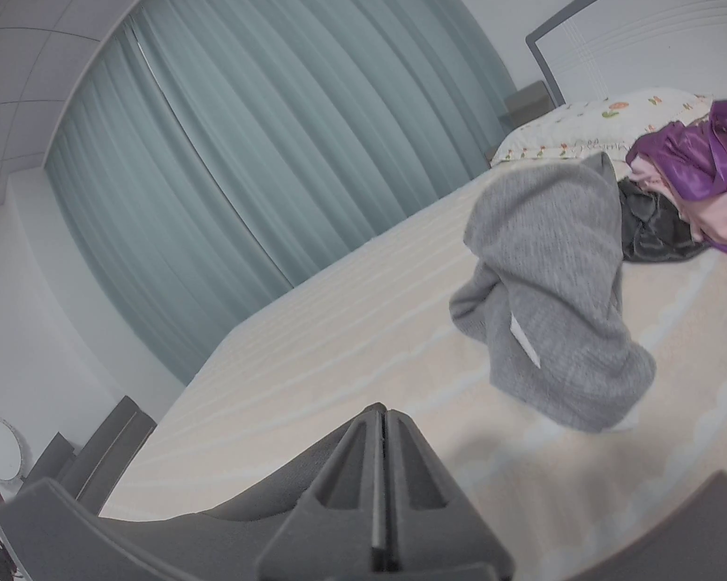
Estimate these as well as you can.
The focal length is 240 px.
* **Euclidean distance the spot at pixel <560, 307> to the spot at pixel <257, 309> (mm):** 1635
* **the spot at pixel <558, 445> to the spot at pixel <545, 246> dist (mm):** 131
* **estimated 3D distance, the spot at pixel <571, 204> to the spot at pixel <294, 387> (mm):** 411
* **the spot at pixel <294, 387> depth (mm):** 360
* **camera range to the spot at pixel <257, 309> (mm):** 1531
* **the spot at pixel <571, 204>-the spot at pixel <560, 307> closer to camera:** spot at pixel <560, 307>
